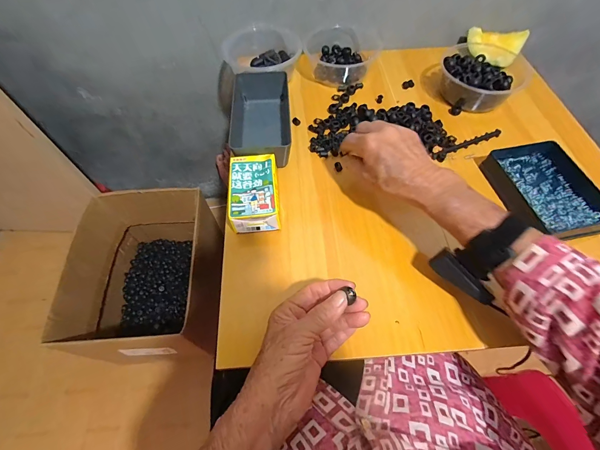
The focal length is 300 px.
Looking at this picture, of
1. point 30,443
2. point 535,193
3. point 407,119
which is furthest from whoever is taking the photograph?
point 30,443

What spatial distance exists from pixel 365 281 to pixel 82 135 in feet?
2.857

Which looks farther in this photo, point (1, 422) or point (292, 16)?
point (1, 422)

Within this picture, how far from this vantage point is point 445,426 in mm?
265

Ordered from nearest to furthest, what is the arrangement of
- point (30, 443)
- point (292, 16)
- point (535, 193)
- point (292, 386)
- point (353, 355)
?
point (292, 386) < point (353, 355) < point (535, 193) < point (292, 16) < point (30, 443)

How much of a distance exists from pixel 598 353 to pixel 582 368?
17 mm

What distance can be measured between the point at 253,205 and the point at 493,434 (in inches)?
13.73

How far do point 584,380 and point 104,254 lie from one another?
89.7 centimetres

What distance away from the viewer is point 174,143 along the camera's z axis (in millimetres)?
846

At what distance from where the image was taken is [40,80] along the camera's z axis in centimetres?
67.5

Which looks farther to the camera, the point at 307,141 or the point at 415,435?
the point at 307,141

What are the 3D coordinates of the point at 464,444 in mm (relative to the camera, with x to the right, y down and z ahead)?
(142, 189, 257)

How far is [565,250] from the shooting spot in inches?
10.40

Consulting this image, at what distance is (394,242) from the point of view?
39.8 centimetres

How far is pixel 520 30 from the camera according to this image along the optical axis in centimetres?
60.4

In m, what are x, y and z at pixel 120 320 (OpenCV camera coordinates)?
(-0.497, 0.265, 0.826)

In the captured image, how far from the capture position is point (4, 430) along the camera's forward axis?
2.364ft

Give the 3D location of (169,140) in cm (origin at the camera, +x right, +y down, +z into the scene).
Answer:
(-36.6, -23.5, 83.5)

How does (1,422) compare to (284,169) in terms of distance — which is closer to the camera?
(284,169)

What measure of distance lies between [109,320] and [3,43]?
2.192 feet

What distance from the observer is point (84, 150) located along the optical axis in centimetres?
86.8

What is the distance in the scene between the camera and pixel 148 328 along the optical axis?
0.823 m

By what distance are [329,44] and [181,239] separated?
0.705 meters
